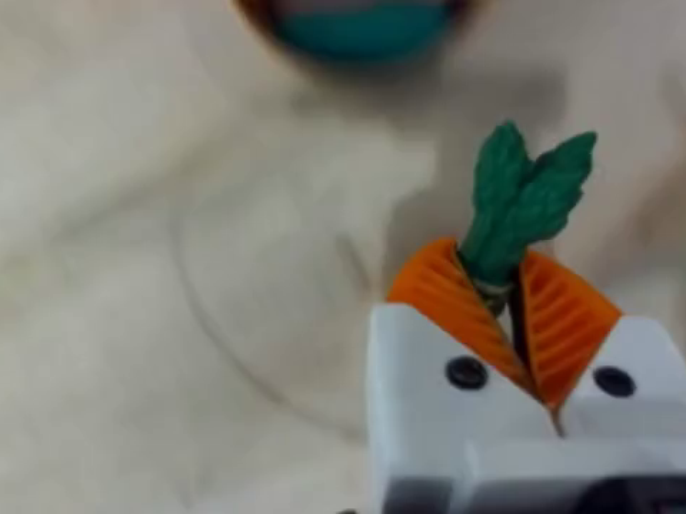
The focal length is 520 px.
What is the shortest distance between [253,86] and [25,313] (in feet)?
0.799

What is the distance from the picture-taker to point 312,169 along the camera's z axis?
0.363 meters

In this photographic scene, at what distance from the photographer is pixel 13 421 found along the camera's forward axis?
40.4 cm

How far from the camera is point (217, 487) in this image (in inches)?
15.14

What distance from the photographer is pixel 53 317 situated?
39.6 centimetres

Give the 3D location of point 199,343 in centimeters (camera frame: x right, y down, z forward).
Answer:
(-10.5, 6.3, 38.2)

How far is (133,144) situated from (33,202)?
0.295 feet

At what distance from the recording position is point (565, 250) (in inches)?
13.48

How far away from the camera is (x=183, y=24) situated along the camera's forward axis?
36.4cm

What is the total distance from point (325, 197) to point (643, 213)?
0.692 feet

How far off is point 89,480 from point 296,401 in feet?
0.568

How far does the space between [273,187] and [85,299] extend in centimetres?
16.6

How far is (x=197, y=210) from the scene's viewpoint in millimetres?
377

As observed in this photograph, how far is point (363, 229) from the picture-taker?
361 millimetres

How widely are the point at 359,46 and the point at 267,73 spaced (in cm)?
6.7

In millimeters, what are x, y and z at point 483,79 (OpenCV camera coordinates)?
(93, -118, 344)

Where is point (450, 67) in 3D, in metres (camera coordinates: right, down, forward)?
(0.072, -0.126, 0.347)

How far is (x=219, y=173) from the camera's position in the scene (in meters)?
0.372
